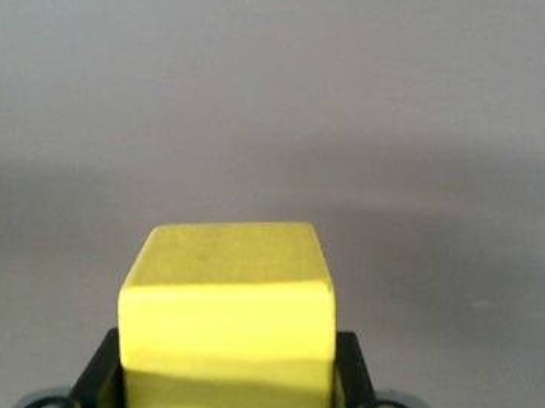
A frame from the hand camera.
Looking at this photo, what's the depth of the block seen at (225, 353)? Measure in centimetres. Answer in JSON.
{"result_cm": 13.7}

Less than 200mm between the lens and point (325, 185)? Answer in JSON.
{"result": false}

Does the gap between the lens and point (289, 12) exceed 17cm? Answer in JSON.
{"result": true}

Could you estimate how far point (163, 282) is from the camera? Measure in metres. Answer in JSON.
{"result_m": 0.138}

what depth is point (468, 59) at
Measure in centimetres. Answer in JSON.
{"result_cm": 32.3}

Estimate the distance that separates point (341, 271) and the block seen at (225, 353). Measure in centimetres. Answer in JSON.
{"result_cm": 22.9}

